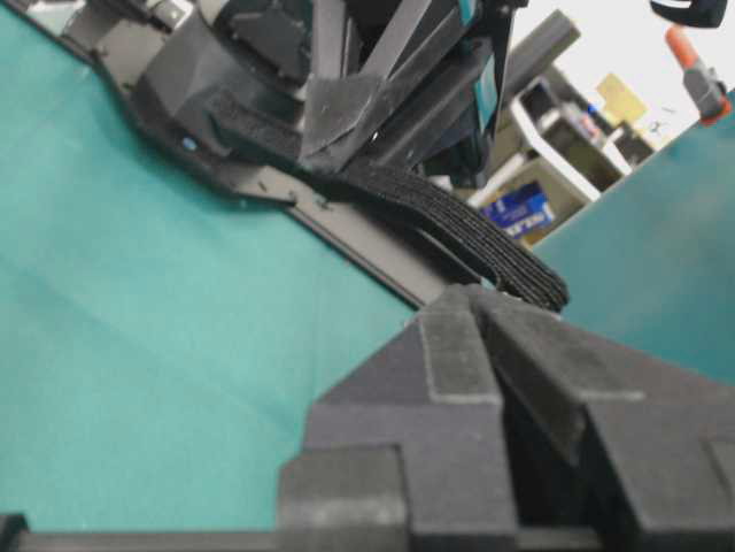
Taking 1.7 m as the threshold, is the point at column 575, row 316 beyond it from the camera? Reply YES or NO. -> NO.
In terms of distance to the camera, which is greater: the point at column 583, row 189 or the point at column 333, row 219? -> The point at column 583, row 189.
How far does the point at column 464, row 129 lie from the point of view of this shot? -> 0.25 m.
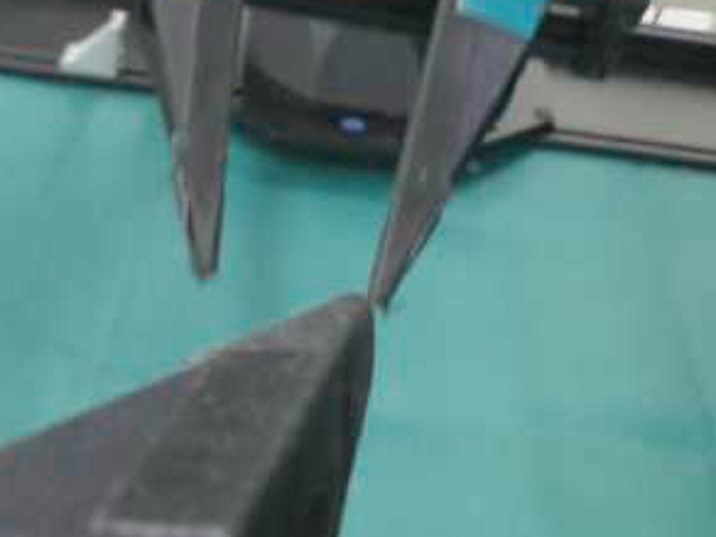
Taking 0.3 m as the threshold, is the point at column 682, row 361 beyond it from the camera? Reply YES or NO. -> YES.
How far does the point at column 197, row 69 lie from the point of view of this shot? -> 0.32 m.
